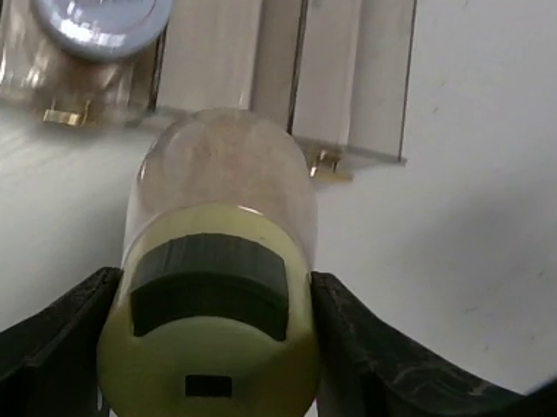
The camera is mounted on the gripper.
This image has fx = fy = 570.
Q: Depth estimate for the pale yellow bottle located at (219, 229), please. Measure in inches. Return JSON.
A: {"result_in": 5.1}
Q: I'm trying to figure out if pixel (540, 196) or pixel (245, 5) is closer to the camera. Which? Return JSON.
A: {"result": "pixel (245, 5)"}
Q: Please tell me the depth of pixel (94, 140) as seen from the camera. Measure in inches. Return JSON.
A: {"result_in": 13.3}
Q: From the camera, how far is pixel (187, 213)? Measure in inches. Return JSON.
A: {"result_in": 5.4}
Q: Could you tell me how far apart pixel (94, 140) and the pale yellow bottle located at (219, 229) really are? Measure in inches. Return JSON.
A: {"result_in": 9.2}
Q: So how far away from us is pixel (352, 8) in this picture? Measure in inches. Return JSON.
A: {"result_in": 16.5}
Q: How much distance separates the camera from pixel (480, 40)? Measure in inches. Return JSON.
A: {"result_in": 18.6}
